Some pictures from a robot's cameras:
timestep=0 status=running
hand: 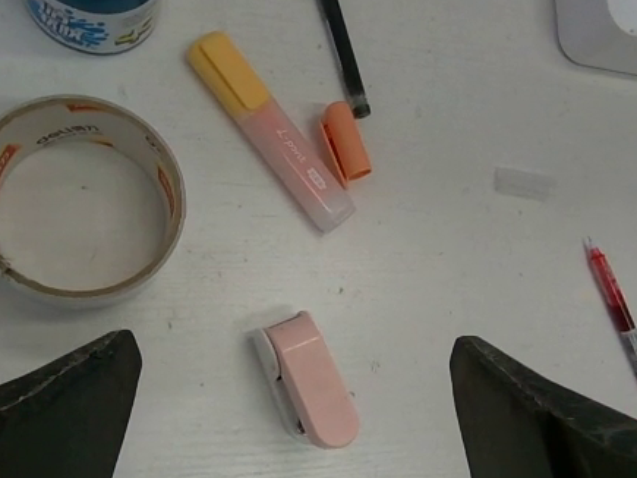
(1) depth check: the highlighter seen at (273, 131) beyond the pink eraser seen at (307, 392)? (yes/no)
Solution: Yes
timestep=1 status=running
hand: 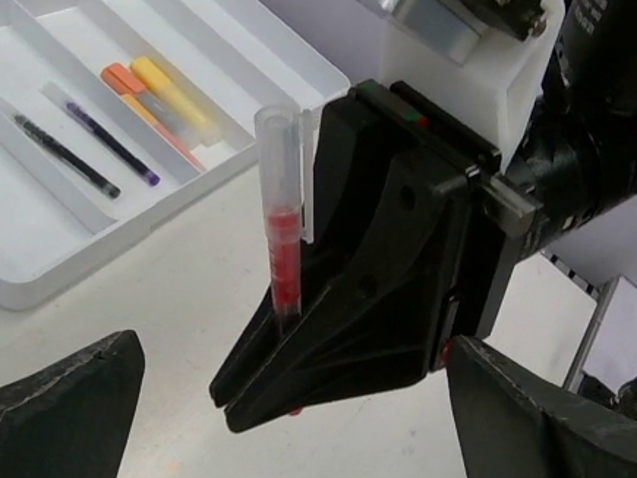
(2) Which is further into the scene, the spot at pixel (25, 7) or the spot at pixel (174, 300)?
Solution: spot at pixel (25, 7)
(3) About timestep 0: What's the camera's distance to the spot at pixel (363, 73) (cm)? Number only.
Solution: 33.9
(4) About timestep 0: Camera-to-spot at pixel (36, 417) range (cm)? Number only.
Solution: 9.5
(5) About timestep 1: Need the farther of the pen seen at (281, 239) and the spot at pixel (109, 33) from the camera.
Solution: spot at pixel (109, 33)
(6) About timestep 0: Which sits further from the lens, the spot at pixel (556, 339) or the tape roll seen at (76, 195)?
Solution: spot at pixel (556, 339)
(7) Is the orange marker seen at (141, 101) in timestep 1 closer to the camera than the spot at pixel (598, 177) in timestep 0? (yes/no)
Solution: No
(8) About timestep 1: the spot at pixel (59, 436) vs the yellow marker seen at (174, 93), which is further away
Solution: yellow marker seen at (174, 93)
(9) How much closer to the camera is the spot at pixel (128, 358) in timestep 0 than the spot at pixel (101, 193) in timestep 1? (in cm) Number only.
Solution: 36.0
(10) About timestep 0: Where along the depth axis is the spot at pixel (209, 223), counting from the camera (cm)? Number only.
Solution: 29.1
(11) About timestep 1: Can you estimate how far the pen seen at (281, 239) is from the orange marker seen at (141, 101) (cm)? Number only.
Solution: 45.2
